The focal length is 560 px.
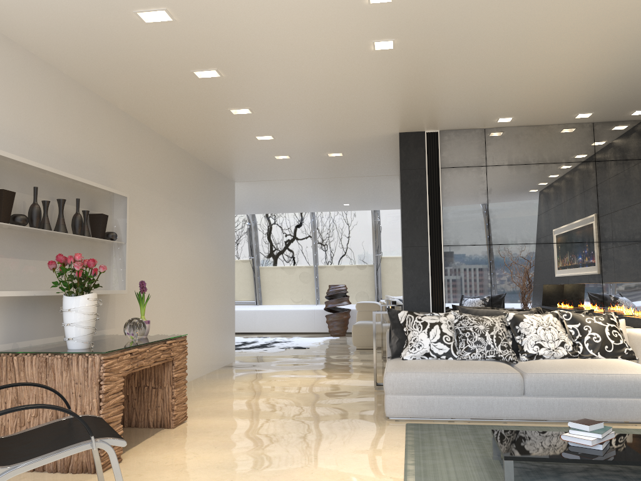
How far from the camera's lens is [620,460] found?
3.00 meters

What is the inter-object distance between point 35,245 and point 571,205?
5171 mm

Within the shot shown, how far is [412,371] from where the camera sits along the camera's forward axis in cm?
478

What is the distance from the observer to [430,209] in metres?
6.22

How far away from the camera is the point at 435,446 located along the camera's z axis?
3.94m

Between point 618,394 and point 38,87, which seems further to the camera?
point 618,394

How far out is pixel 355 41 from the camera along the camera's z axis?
13.1 ft

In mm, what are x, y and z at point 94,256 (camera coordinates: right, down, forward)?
(-1854, 131, 4549)

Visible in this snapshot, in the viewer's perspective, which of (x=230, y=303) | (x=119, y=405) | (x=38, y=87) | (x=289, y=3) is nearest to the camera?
(x=289, y=3)

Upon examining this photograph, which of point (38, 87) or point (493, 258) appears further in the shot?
point (493, 258)

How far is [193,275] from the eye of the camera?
7192 mm

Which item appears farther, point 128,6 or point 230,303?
point 230,303

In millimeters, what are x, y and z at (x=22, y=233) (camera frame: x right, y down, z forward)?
(-1982, -48, 3689)

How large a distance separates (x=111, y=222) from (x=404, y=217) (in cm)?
311

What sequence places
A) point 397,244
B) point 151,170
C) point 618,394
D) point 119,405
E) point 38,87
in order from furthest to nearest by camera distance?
1. point 397,244
2. point 151,170
3. point 618,394
4. point 38,87
5. point 119,405

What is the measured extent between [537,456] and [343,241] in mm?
11078

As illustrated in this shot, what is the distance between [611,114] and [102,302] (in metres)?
5.37

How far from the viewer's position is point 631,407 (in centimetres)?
447

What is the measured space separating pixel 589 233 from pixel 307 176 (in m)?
4.29

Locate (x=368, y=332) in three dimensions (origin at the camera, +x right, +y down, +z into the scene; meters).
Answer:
(0.89, 1.72, 10.31)

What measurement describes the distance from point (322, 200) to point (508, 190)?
539 centimetres

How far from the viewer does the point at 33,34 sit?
3814mm

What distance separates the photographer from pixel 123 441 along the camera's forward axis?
2.65 m
